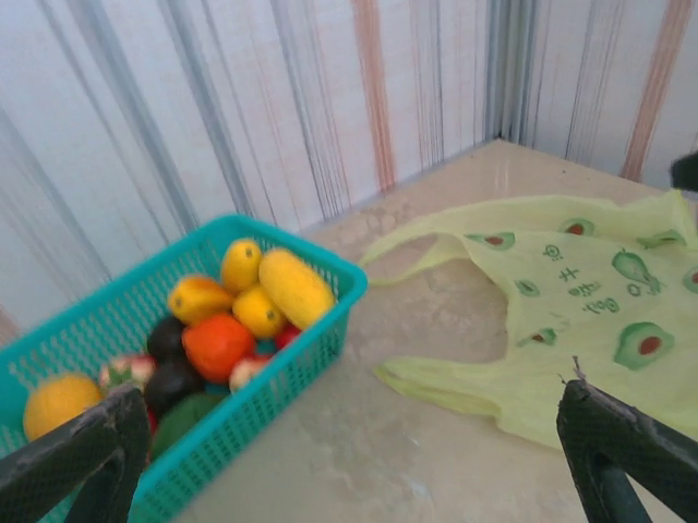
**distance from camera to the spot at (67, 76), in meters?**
0.461

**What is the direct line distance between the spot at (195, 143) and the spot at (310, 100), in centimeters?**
18.1

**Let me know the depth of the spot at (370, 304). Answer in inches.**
21.5

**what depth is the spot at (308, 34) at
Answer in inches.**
23.1

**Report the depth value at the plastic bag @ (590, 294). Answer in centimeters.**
45.5

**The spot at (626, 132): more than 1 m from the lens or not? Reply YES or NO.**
NO

